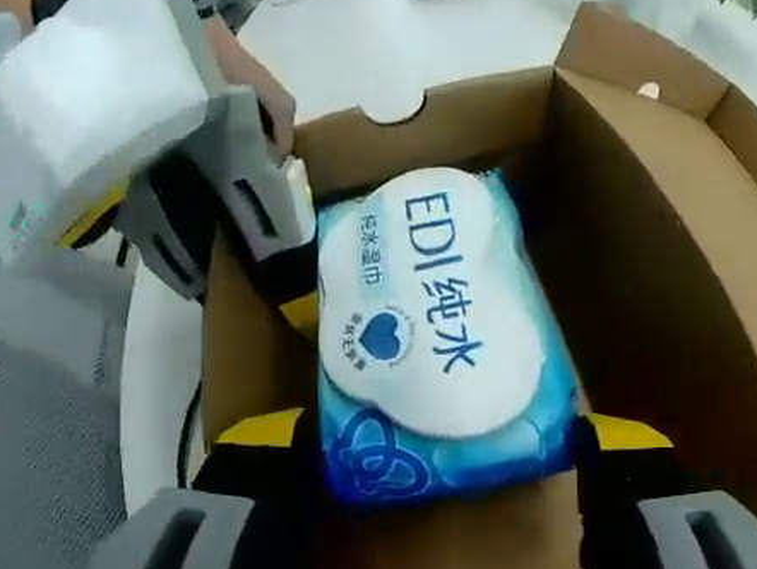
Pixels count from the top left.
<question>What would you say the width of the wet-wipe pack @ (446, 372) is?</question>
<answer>0.081 m</answer>
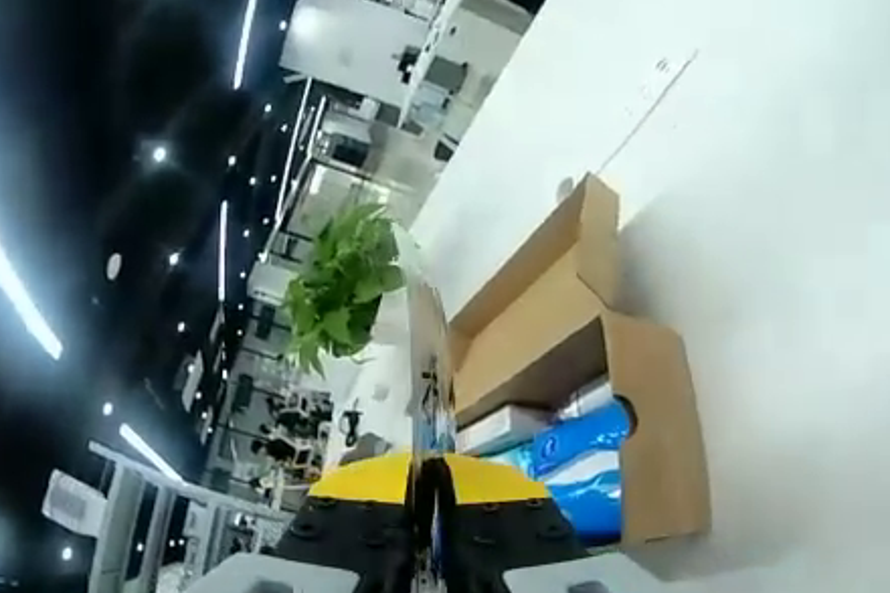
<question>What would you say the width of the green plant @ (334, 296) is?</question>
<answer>0.163 m</answer>
